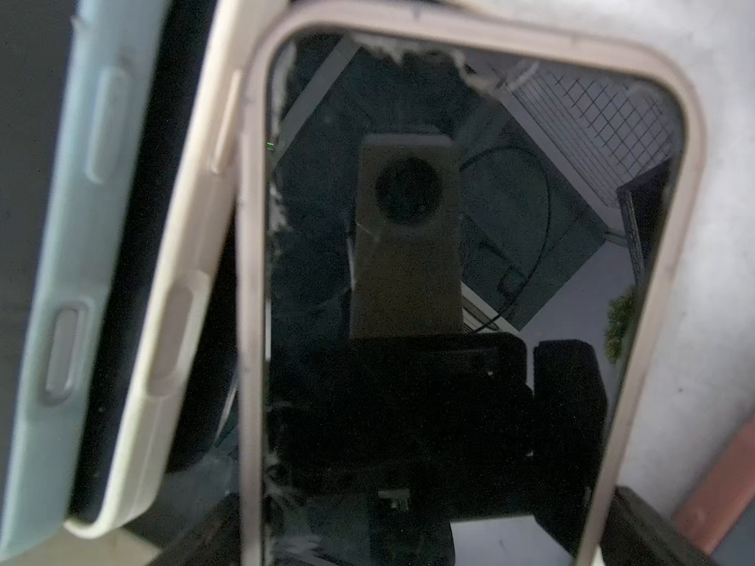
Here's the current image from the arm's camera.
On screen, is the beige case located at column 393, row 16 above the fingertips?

Yes.

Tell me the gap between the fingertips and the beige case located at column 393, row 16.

Approximately 10.4 centimetres.

